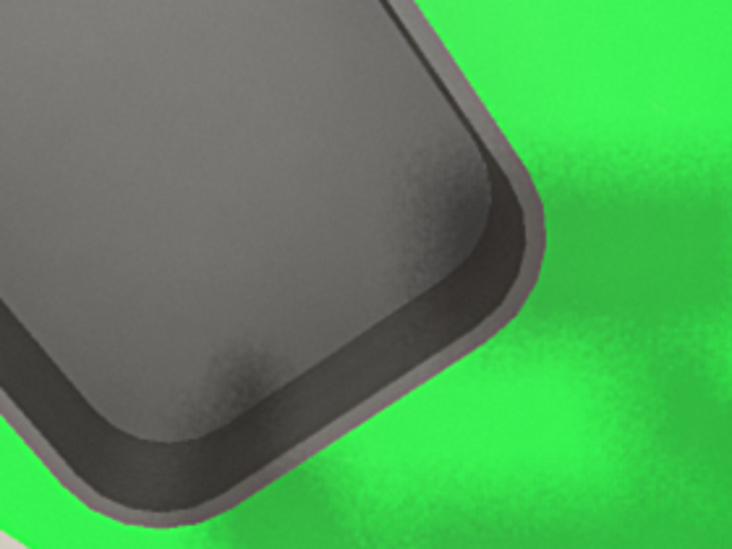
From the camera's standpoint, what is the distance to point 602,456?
0.44 meters

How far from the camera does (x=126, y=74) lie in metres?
0.38

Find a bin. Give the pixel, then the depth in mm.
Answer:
(160, 145), 384 mm

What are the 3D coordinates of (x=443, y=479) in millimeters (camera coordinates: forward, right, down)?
(435, 27, 73)

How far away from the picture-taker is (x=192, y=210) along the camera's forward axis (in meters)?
0.39

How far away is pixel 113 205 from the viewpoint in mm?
388

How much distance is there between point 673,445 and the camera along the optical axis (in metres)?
0.44

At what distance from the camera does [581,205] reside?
408mm

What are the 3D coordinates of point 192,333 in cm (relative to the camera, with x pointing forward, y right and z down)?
(40.4, -5.9, 2.0)

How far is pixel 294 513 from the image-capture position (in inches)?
17.05

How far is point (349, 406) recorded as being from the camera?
368 millimetres
